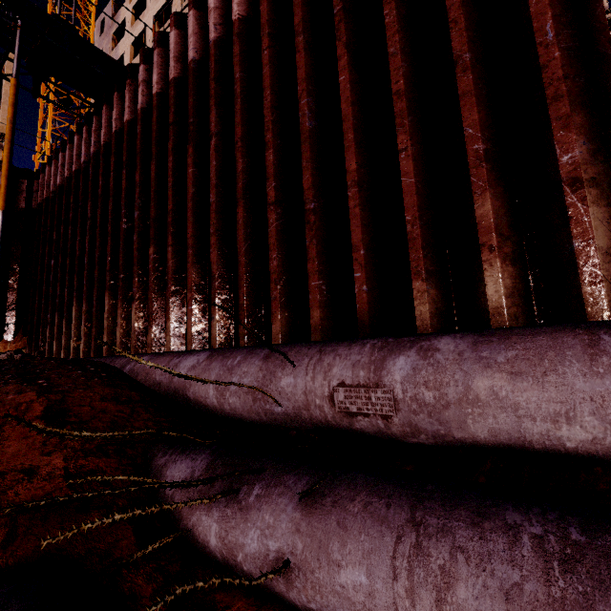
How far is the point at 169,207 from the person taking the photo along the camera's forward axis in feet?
15.2

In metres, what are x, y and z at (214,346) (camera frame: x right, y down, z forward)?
(-1.12, 0.50, 3.77)

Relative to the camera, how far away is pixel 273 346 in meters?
2.57

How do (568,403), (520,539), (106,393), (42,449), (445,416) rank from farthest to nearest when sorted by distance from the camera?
(106,393)
(42,449)
(445,416)
(568,403)
(520,539)

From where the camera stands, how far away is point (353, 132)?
2.90 m

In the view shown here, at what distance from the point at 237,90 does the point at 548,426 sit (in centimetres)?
465

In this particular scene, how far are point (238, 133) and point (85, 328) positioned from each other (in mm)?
4917

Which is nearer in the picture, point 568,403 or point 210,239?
point 568,403

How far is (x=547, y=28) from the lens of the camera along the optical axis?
2.09 meters

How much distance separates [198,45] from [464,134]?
4.59 metres

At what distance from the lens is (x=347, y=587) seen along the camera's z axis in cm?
119

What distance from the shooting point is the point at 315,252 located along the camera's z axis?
3025 millimetres

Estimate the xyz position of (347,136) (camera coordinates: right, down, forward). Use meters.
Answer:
(0.41, -1.61, 2.93)

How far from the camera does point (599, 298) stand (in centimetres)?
182

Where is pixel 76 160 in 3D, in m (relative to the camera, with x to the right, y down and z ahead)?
(-5.39, -3.41, 7.20)

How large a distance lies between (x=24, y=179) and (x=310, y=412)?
1157cm

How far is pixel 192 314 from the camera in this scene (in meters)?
4.09

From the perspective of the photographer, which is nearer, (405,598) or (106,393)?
(405,598)

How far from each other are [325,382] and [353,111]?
2569 millimetres

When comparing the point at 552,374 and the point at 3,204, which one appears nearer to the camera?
the point at 552,374

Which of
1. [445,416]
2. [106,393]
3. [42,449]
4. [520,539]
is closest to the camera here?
[520,539]

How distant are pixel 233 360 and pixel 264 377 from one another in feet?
1.46

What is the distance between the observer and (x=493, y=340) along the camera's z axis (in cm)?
161
